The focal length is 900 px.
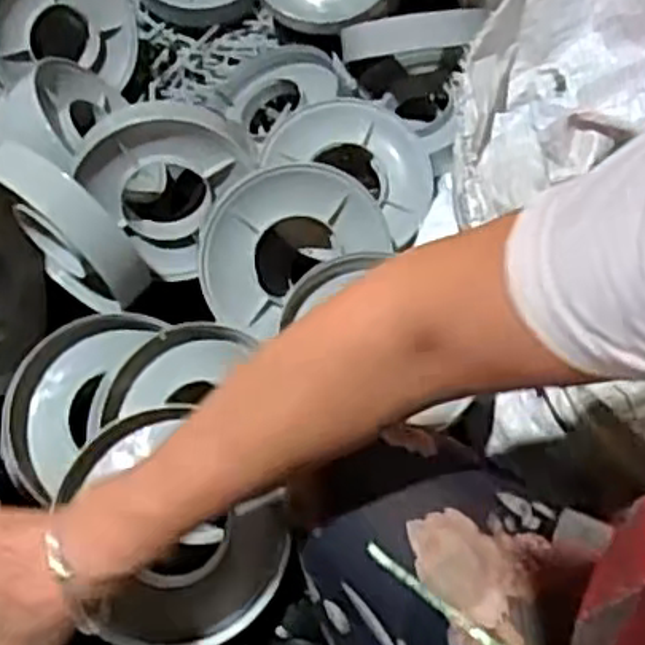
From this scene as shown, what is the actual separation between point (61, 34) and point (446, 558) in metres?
0.75

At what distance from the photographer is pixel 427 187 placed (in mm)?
824

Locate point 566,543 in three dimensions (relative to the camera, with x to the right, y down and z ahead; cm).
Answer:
(14.1, 12.6, 53.3)

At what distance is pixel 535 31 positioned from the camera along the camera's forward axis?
0.81 metres

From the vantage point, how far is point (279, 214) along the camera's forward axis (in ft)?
2.40

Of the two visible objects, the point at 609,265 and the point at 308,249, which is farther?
the point at 308,249

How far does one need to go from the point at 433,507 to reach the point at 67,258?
1.216ft

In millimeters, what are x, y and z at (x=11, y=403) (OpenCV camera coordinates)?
(-231, 58, 684)

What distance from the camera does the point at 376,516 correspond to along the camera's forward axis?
1.745 feet

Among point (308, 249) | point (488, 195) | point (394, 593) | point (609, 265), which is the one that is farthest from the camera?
point (308, 249)

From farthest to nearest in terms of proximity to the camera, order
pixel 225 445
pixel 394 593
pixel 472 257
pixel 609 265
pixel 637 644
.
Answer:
pixel 394 593
pixel 225 445
pixel 472 257
pixel 609 265
pixel 637 644

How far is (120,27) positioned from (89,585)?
714 mm

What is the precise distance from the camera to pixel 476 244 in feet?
1.30

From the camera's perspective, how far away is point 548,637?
0.50 m

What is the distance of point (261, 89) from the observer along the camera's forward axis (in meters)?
0.97

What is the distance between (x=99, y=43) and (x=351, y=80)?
0.30 meters

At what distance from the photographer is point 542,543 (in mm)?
526

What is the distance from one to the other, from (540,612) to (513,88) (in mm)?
494

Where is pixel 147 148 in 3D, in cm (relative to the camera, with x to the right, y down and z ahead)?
(-14.4, -14.4, 73.4)

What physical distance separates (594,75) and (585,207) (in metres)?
0.56

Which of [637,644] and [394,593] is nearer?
[637,644]

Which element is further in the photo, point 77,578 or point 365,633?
point 365,633

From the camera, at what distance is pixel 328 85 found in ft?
3.17
